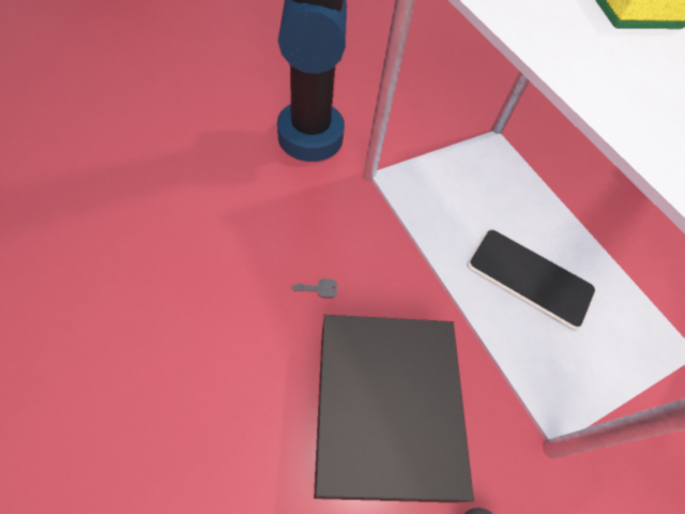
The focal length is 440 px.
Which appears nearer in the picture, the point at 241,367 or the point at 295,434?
the point at 295,434

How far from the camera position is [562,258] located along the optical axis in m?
0.556

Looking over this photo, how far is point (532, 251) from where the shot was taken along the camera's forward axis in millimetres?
548

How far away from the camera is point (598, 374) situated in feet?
1.582

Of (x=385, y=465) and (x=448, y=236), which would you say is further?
(x=448, y=236)

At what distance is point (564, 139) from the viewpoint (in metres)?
0.678

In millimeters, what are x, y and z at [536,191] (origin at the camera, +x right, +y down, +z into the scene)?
(270, -92, 610)

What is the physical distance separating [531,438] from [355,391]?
198 millimetres

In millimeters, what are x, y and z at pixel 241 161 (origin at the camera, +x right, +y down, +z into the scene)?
(-139, -132, 602)

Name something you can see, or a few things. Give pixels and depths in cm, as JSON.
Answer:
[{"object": "phone", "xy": [532, 278], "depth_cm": 52.8}, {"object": "box", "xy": [391, 412], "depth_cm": 39.2}, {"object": "key", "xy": [320, 288], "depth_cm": 51.0}]

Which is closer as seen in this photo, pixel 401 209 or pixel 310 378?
pixel 310 378

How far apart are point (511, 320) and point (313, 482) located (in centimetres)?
27.8

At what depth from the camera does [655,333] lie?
1.685 feet

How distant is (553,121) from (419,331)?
1.543ft

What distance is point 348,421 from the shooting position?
0.385 metres

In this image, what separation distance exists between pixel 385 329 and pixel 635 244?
391 millimetres

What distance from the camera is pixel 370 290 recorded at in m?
0.519

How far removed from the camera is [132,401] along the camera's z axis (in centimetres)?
43.5
